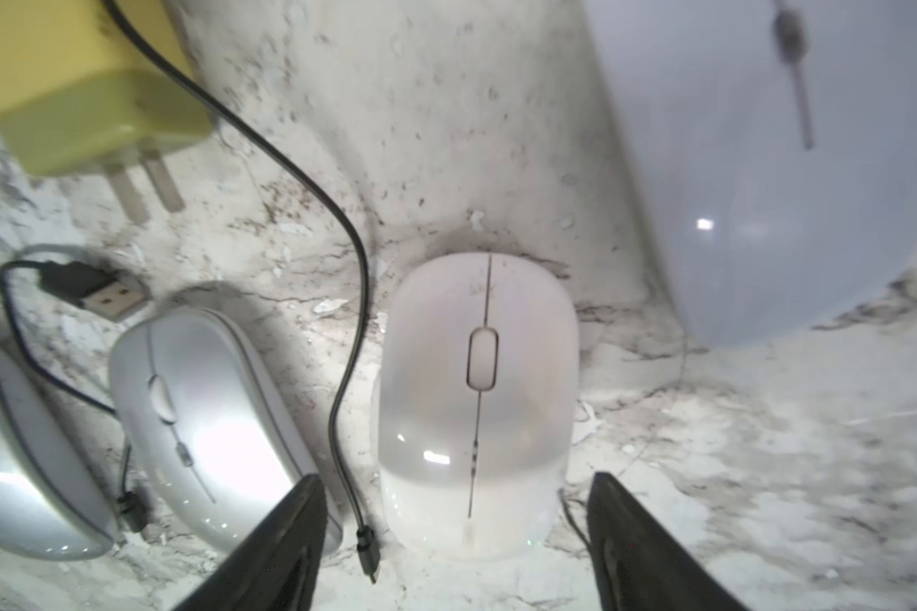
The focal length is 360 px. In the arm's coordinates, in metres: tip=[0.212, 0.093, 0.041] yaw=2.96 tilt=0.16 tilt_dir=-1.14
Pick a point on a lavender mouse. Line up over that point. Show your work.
Lavender mouse: pixel (763, 169)
Going straight down, the gripper lands at: (451, 475)
Gap right in the picture ≈ 0.064 m
Gap up in the picture ≈ 0.078 m
Picture right, in the arm's axes = (cos(yaw), sin(yaw)) = (cos(2.96), sin(2.96)) = (-0.984, 0.181)
Picture up, in the arm's axes = (-sin(yaw), cos(yaw)) = (-0.181, -0.984)
Move = gap right * picture right + gap up * picture up = 0.064 * (-0.984, 0.181) + 0.078 * (-0.181, -0.984) = (-0.077, -0.065) m
New position = tip + move = (0.212, 0.093) + (-0.077, -0.065) = (0.135, 0.028) m
Distance to move = sqrt((-0.077)^2 + (-0.065)^2) = 0.101 m
Lined up before the move (within 0.02 m)? 0.101 >= 0.02, so no
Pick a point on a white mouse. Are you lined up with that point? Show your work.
White mouse: pixel (477, 403)
Going straight down, the gripper lands at: (451, 475)
Gap right in the picture ≈ 0.006 m
Gap up in the picture ≈ 0.020 m
Picture right, in the arm's axes = (cos(yaw), sin(yaw)) = (cos(2.96), sin(2.96)) = (-0.984, 0.181)
Picture up, in the arm's axes = (-sin(yaw), cos(yaw)) = (-0.181, -0.984)
Move = gap right * picture right + gap up * picture up = 0.006 * (-0.984, 0.181) + 0.020 * (-0.181, -0.984) = (-0.010, -0.019) m
New position = tip + move = (0.212, 0.093) + (-0.010, -0.019) = (0.202, 0.074) m
Distance to move = sqrt((-0.010)^2 + (-0.019)^2) = 0.021 m
Lined up (within 0.02 m)? 0.021 >= 0.02, so no
